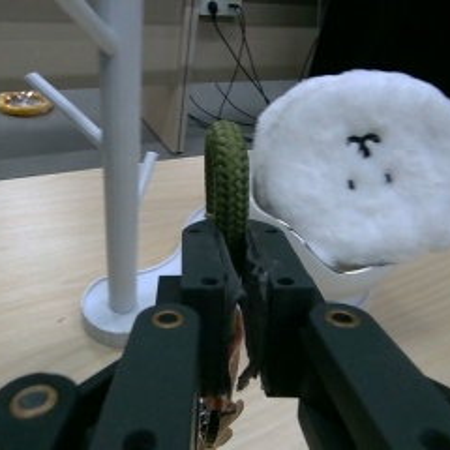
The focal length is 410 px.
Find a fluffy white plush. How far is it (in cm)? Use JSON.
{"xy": [366, 152], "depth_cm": 26.9}
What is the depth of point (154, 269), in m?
0.319
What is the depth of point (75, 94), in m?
2.253
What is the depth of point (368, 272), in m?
0.264
